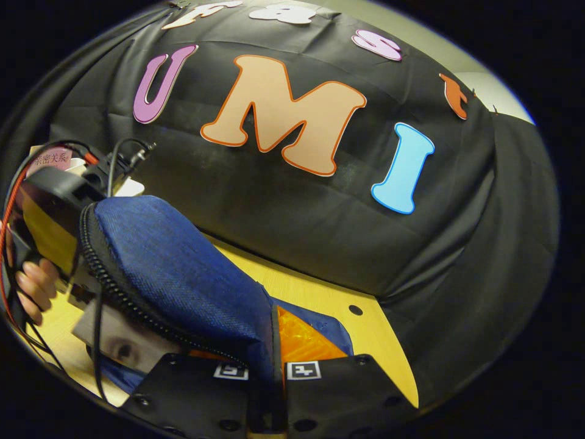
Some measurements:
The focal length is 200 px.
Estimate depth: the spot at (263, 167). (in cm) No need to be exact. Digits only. 46
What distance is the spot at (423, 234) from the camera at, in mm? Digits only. 534
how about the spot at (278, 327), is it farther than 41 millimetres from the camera yes
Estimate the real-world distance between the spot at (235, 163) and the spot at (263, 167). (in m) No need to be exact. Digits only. 0.07
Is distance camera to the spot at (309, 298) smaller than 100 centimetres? yes
